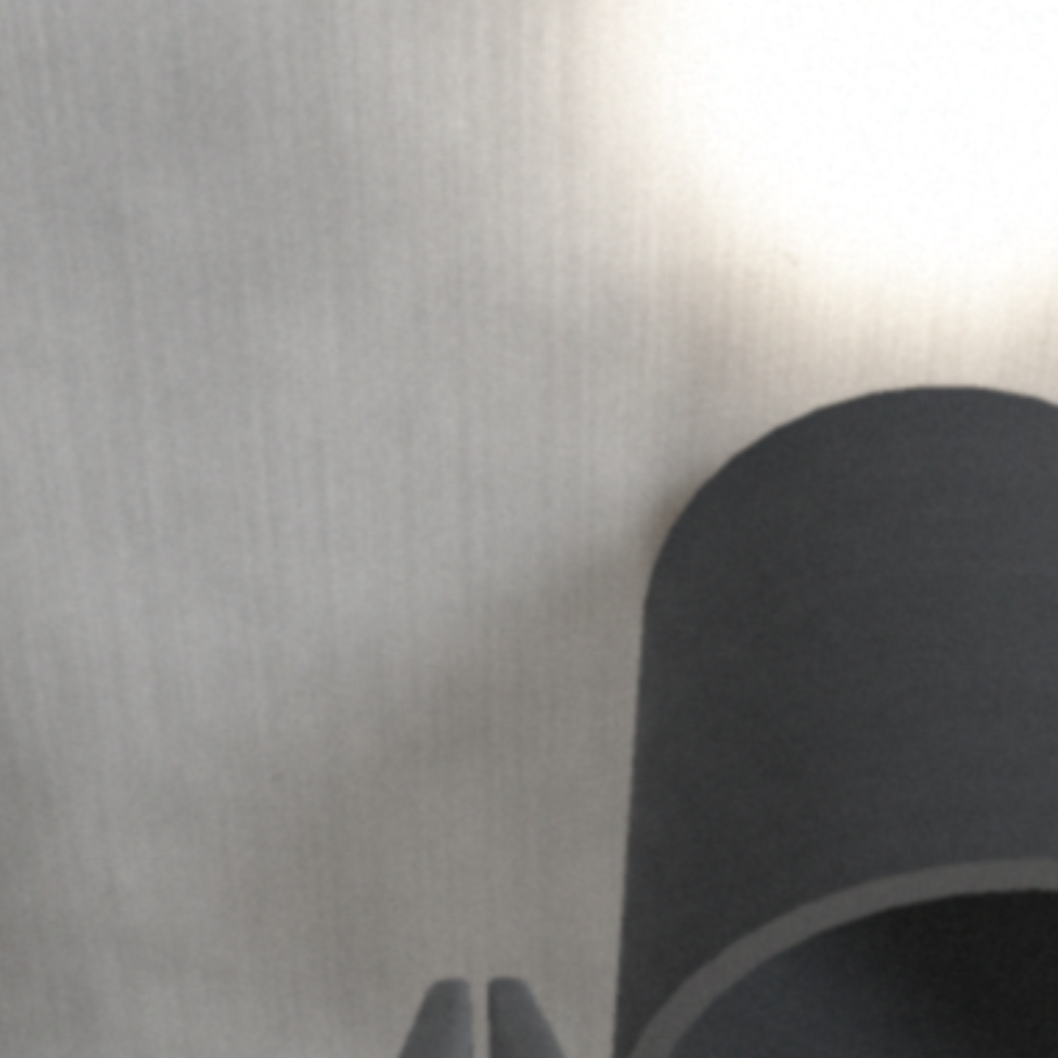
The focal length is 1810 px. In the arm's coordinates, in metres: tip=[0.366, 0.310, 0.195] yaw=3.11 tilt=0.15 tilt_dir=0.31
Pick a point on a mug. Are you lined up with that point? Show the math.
Mug: at (967, 736)
Going straight down, the gripper lands at: (593, 293)
Error right in the image ~ 0.036 m
Error up in the image ~ -0.012 m
Image right, in the arm's axes = (cos(yaw), sin(yaw)) = (cos(3.11), sin(3.11)) = (-1.000, 0.032)
Image up, in the arm's axes = (-sin(yaw), cos(yaw)) = (-0.032, -1.000)
Move = error right * image right + error up * image up = 0.036 * (-1.000, 0.032) + (-0.012) * (-0.032, -1.000) = (-0.036, 0.013) m
Target = tip + move = (0.366, 0.310) + (-0.036, 0.013) = (0.330, 0.323) m
Distance to move = sqrt((-0.036)**2 + 0.013**2) = 0.038 m
Lined up (within 0.02 m)? 0.038 >= 0.02, so no
